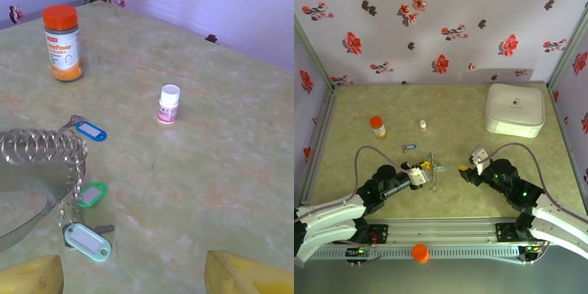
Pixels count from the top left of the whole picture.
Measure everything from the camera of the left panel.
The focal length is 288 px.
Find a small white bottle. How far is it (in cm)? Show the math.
Position in the image: (169, 103)
Endpoints: (164, 123), (172, 84)
Apparent size = √((172 - 164)² + (123 - 84)²) = 40 px
True size ≈ 5.5 cm
Depth = focal length · true size / apparent size = 288 · 5.5 / 40 = 39.6 cm
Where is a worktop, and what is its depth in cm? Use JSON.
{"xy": [245, 169], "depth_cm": 36.4}
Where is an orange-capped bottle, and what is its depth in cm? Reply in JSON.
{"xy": [63, 43], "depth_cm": 43.8}
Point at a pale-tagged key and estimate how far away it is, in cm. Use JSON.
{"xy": [87, 241], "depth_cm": 26.6}
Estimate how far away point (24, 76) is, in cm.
50.0
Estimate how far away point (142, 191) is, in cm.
33.4
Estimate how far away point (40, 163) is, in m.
0.192
